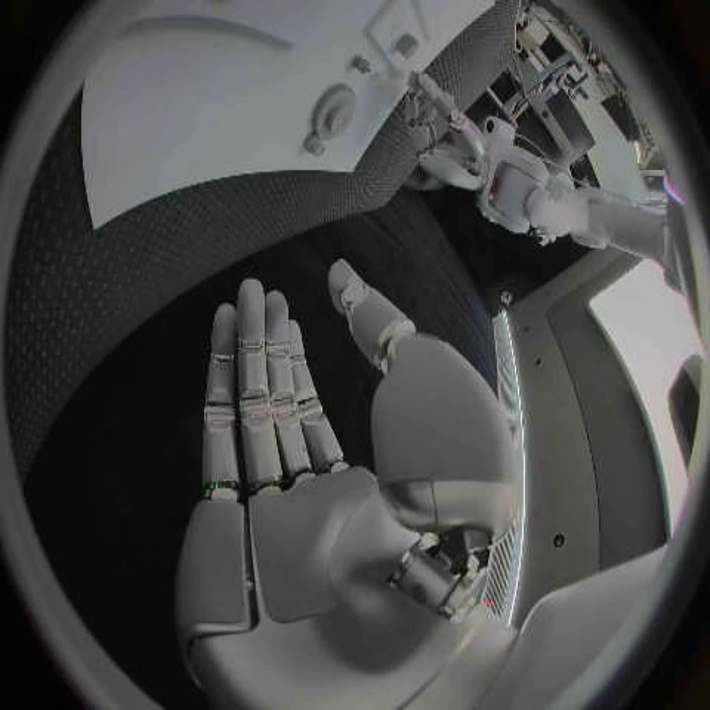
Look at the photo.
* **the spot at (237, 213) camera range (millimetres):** 201
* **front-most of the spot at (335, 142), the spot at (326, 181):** spot at (335, 142)
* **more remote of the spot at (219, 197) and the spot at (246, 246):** spot at (246, 246)
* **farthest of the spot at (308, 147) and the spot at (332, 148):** spot at (332, 148)
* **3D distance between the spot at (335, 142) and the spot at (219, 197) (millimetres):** 173
